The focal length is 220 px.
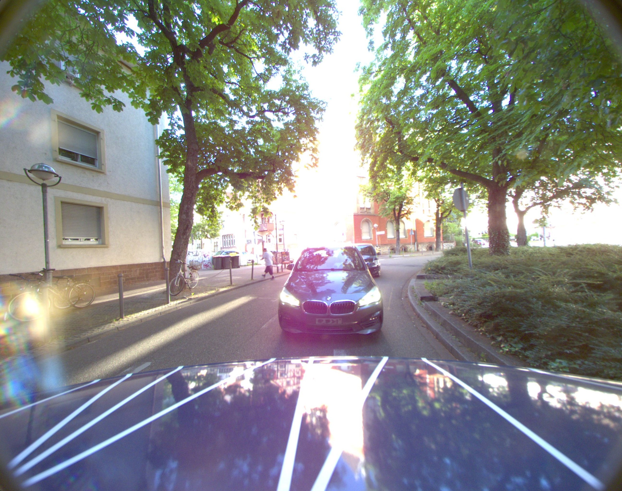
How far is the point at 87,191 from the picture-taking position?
329 inches

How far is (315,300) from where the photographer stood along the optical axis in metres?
3.43

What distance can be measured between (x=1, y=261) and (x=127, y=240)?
3.45 meters

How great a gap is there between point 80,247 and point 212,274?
21.0 ft

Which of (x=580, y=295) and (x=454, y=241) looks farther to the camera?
(x=454, y=241)

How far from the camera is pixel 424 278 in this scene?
838 centimetres

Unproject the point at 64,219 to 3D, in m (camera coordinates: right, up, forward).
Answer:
(-8.88, 1.01, 7.82)

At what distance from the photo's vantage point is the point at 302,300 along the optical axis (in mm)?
3444

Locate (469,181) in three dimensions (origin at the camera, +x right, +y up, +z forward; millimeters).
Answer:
(8053, 3407, 11212)

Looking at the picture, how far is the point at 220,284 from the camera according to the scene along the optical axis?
1019 centimetres

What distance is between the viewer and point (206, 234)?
28592mm

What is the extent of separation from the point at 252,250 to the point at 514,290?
42.4m

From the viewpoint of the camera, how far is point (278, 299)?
12.2ft

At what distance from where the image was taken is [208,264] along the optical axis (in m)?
17.9

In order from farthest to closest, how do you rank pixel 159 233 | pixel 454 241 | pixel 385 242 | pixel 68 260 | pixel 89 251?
pixel 454 241 → pixel 385 242 → pixel 159 233 → pixel 89 251 → pixel 68 260

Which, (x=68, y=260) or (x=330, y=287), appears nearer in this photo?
(x=330, y=287)

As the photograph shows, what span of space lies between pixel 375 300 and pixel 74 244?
10897mm

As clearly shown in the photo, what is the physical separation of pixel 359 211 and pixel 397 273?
1637cm

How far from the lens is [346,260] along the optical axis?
17.2 feet

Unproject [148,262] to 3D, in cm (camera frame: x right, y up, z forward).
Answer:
(-781, -71, 1044)

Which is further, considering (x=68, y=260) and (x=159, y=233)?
(x=159, y=233)

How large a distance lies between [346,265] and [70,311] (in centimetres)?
720

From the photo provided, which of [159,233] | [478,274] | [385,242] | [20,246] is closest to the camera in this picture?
[478,274]
